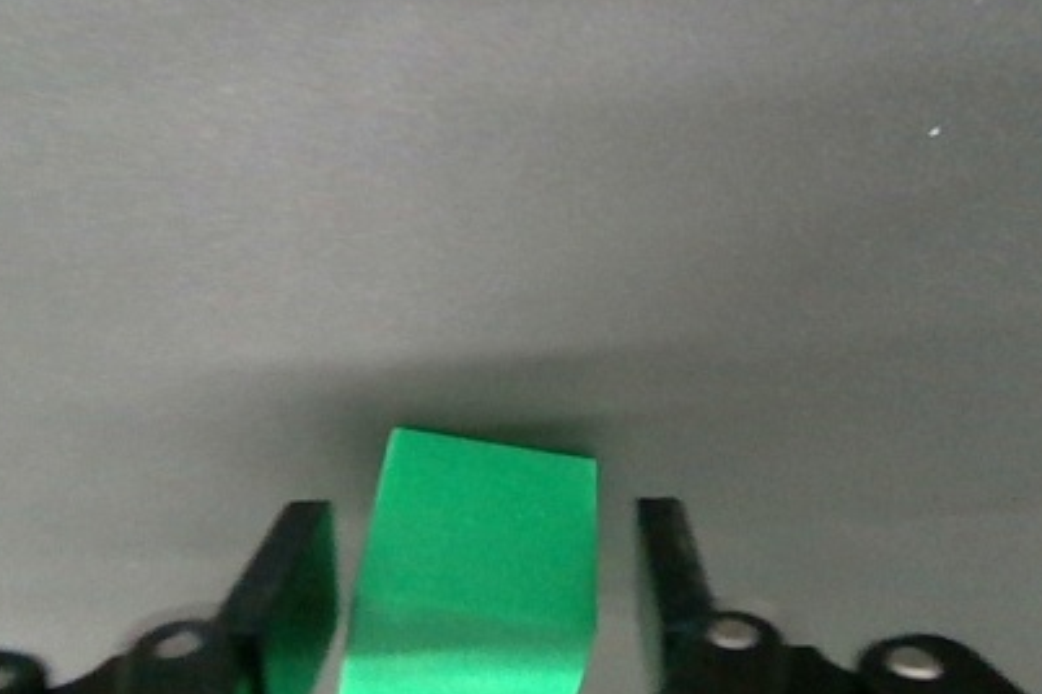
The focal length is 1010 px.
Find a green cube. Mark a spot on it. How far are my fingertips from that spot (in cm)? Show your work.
Where the fingertips would meet: at (486, 597), depth: about 16.4 cm
Green cube: at (470, 640), depth: about 13.9 cm
Forward = object depth - fingertip depth = 13.9 - 16.4 = -2.5 cm
Right of the fingertips: about -0.1 cm
Down from the fingertips: about -0.3 cm
Total distance = sqrt(forward^2 + right^2 + down^2) = sqrt((-2.5)^2 + (-0.1)^2 + (-0.3)^2) = 2.5 cm
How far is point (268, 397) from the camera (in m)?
0.16
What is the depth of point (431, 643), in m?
0.14
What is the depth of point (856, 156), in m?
0.14
